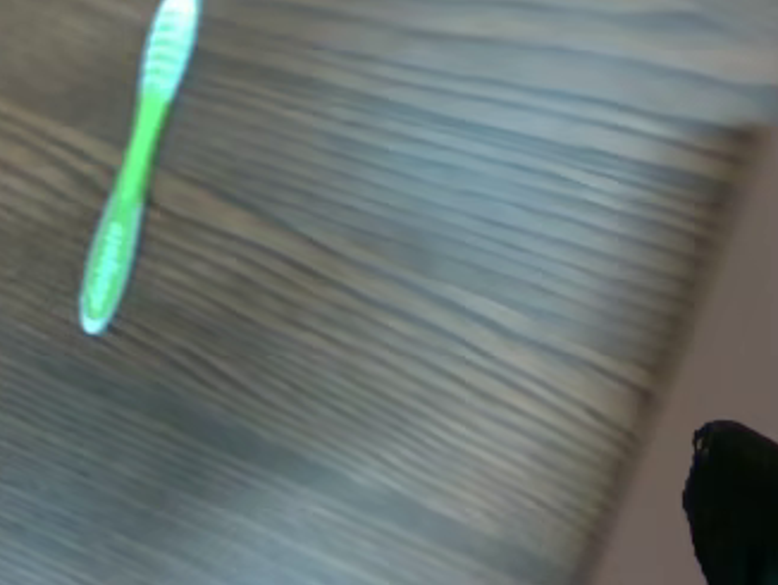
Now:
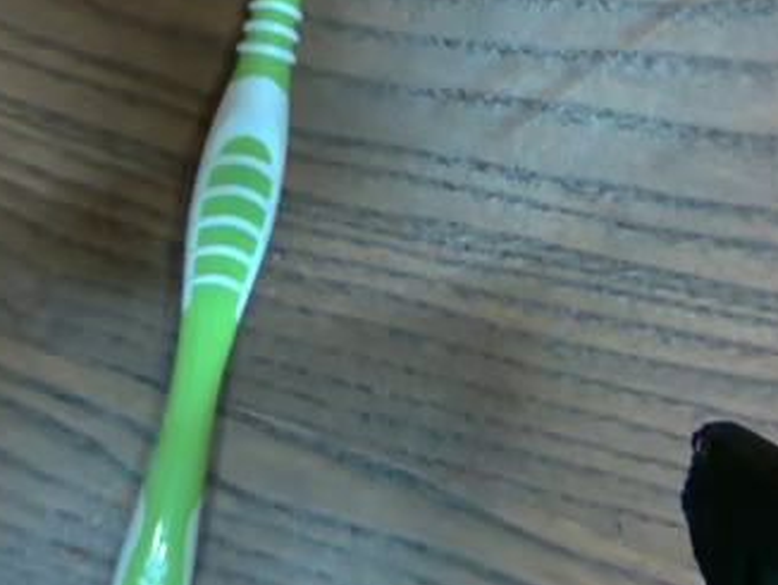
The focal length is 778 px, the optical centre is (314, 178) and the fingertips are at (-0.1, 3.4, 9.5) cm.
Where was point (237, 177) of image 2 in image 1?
[169, 27]
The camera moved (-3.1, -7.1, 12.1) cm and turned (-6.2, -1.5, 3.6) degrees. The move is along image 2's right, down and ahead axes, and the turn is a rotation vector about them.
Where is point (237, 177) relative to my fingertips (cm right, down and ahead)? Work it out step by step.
Same point in image 1: (169, 27)
Lens distortion: small
Without the rotation = (169, 27) rotated by (6.2, 1.5, -3.6) degrees = (174, -52)
Shift in y = -52 - 177 = -229 px
Pixels from centre = -52 - 178 = -230 px
Depth = (focal length * move down - pixels from centre * move ahead) / shift = (778 * (-7.1) - (-230) * 12.1) / (-229) = (-5523.8 - (-2783)) / (-229) = -2740.8 / (-229) = 12.0 cm
Right of the camera = (x - centre x) * depth / focal length = (237 - 314) * 12.0 / 778 = -1.2 cm
Down from the camera = (y - centre y) * depth / focal length = (177 - 178) * 12.0 / 778 = 0.0 cm
Offset = (right, down, depth) - fingertips = (-1.2, 0.0, 12.0) - (-0.1, 3.4, 9.5) = (-1.1, -3.4, 2.5) cm
If I closed now, would that point be between the fingertips? no
